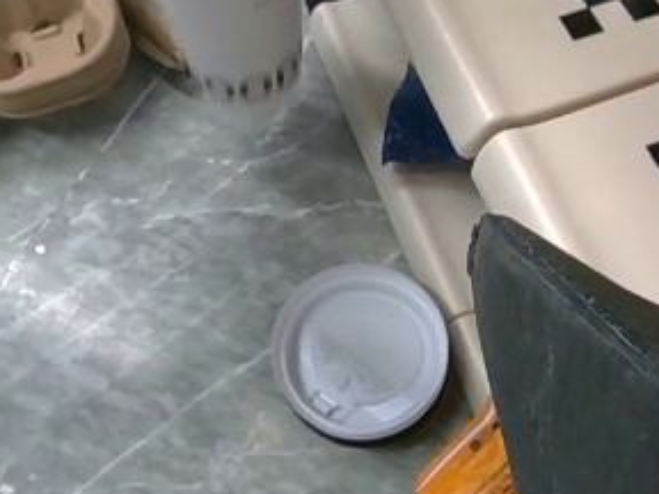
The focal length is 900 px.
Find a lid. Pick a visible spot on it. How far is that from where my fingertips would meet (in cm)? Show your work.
Where the fingertips would meet: at (231, 233), depth ≈ 14.9 cm
Lid: at (362, 344), depth ≈ 48.2 cm
Ahead = object depth - fingertip depth = 48.2 - 14.9 = 33.3 cm
Right of the fingertips ≈ 5.8 cm
Down from the fingertips ≈ 10.1 cm
Straight-line distance = √(ahead² + right² + down²) = √(33.3² + 5.8² + 10.1²) = 35.3 cm
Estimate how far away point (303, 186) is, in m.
0.568
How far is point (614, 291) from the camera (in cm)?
10.7
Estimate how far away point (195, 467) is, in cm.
48.8
